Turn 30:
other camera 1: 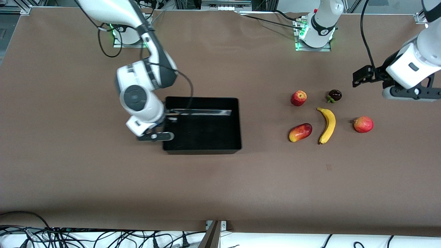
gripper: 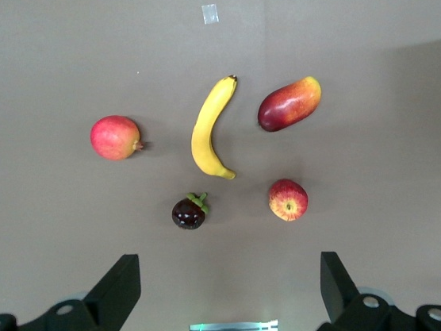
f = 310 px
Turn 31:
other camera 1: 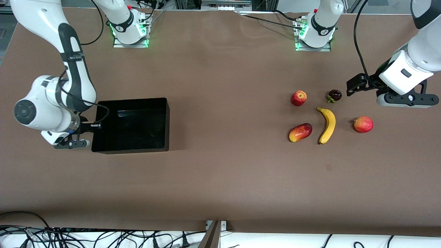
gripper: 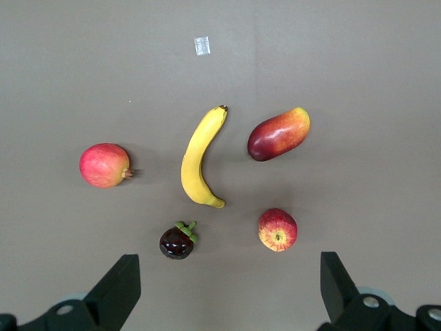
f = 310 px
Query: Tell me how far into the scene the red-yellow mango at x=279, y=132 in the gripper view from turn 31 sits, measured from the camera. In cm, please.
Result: roughly 50.9 centimeters
